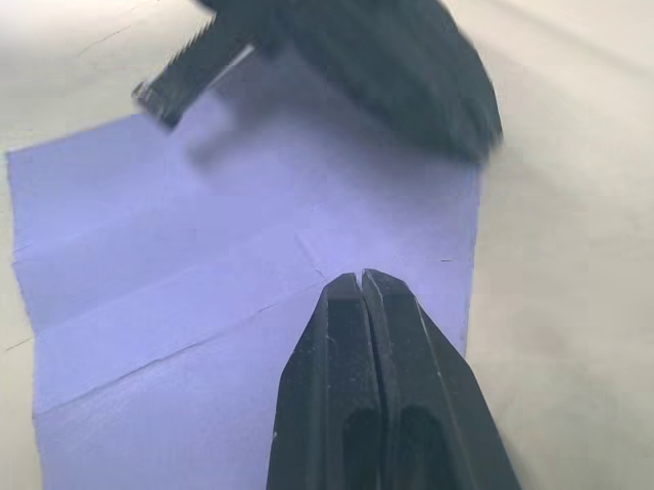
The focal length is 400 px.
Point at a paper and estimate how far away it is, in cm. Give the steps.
Location: (178, 254)
Endpoints: (25, 298), (474, 249)
Apparent span = sqrt((474 - 25)^2 + (298 - 249)^2) = 452 px
Physical span ≈ 12.3 cm
Depth = focal length * physical span / apparent span = 400 * 12.3 / 452 = 10.9 cm
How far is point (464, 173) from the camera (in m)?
0.122
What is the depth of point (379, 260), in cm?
10.8
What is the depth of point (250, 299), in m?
0.104
